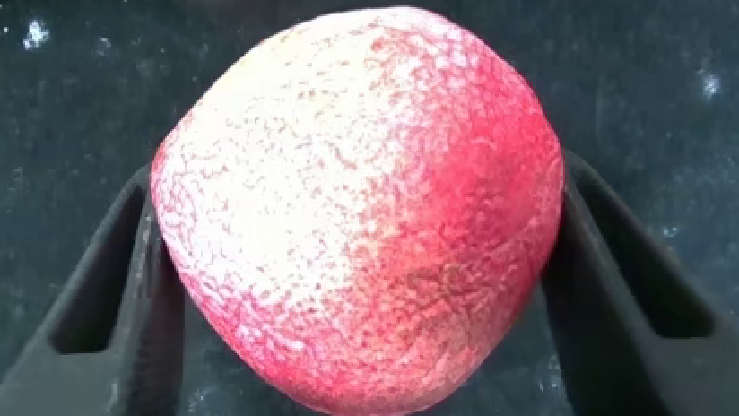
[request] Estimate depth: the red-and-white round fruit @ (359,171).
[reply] 3.2 inches
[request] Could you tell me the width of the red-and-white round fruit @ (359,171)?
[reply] 2.5 inches
